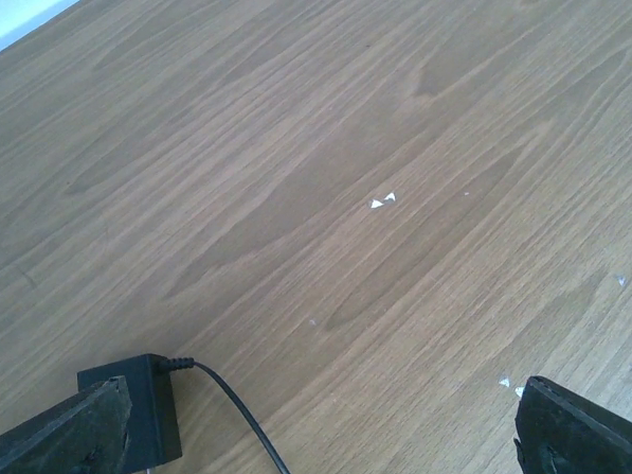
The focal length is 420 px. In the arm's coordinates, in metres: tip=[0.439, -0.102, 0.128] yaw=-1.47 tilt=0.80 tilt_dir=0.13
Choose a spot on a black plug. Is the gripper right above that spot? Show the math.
Black plug: pixel (152, 445)
Going straight down, the gripper lands at: (327, 408)
Gap right in the picture ≈ -0.075 m
Gap up in the picture ≈ -0.016 m
Picture right, in the arm's axes = (cos(yaw), sin(yaw)) = (cos(-1.47), sin(-1.47)) = (0.101, -0.995)
Picture up, in the arm's axes = (-sin(yaw), cos(yaw)) = (0.995, 0.101)
Move = gap right × picture right + gap up × picture up = -0.075 × (0.101, -0.995) + (-0.016) × (0.995, 0.101) = (-0.023, 0.073) m
Goal = tip + move = (0.439, -0.102) + (-0.023, 0.073) = (0.416, -0.029) m
Length of the move = √((-0.023)² + 0.073²) = 0.077 m
Lined up (within 0.02 m)? 0.077 ≥ 0.02, so no
